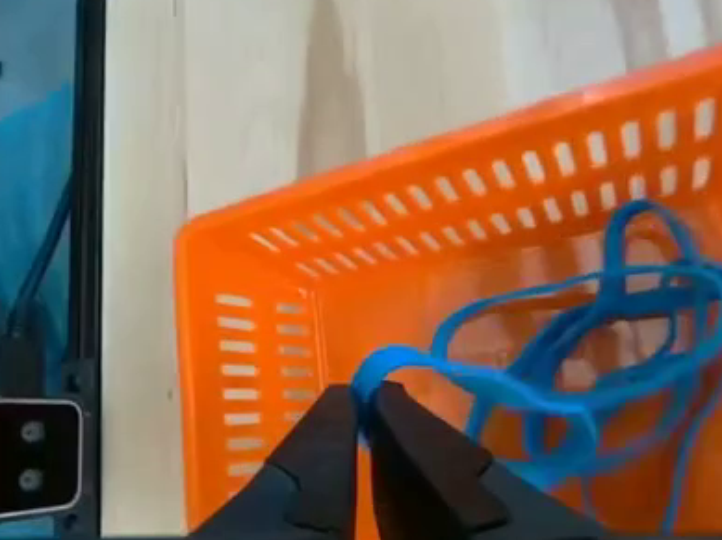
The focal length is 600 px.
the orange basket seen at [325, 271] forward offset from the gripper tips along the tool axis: 3.6 inches
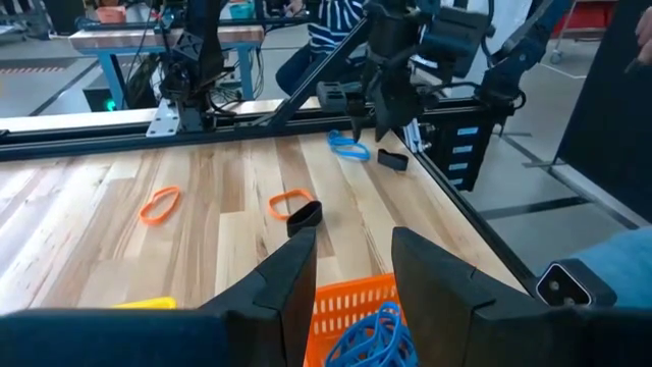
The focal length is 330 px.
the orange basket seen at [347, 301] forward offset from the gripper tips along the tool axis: 5.3 inches
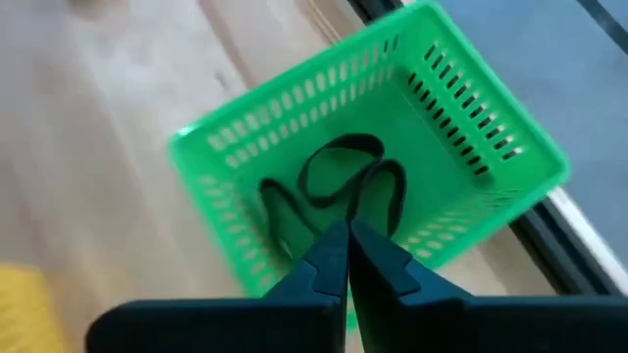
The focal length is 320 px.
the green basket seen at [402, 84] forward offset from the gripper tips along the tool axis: 4.7 inches
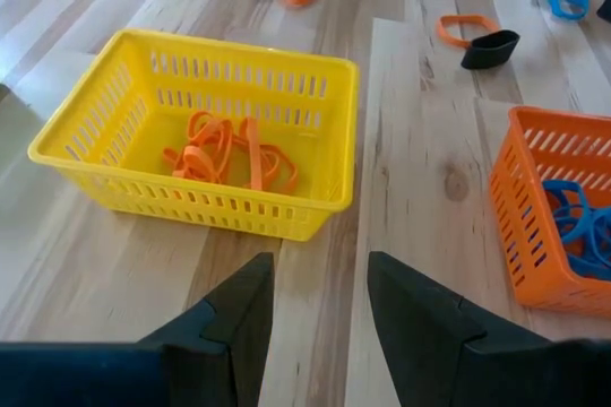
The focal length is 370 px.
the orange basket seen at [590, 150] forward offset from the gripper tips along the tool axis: 5.1 inches
